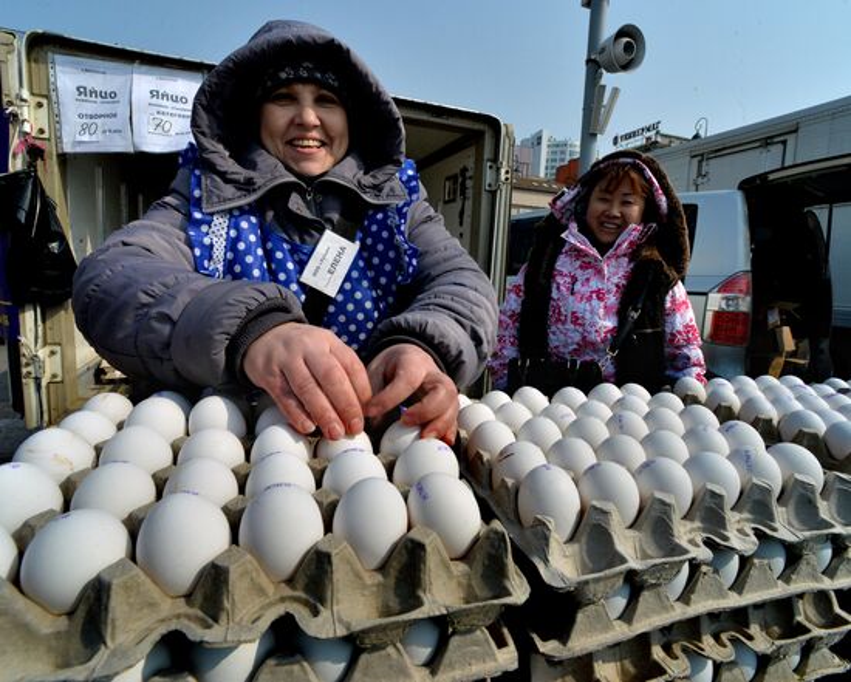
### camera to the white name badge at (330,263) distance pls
99.5 centimeters

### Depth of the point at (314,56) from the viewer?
99.5 centimeters

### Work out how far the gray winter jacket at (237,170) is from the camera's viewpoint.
96.0 centimeters

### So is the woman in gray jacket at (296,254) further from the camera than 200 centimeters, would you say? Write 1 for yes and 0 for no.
0

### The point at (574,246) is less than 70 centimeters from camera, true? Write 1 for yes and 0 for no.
0

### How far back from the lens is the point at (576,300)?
145.3 centimeters

